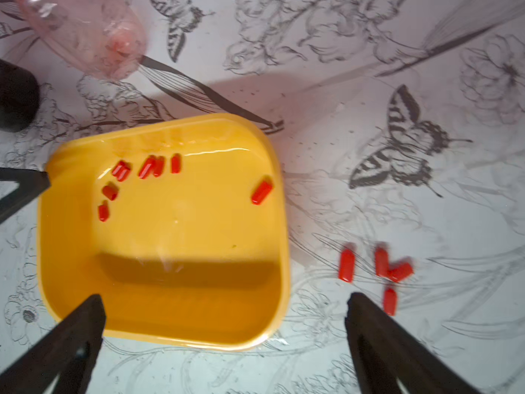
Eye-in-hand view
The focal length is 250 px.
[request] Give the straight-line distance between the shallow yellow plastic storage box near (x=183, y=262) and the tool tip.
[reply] ~18.3 centimetres.
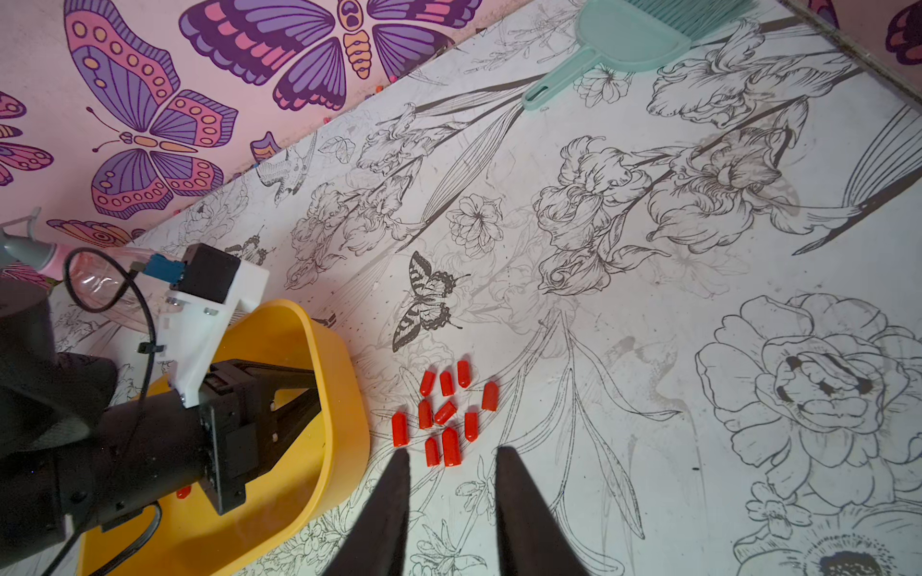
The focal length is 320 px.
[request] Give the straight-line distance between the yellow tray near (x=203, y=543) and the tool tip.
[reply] ~34.3 centimetres.
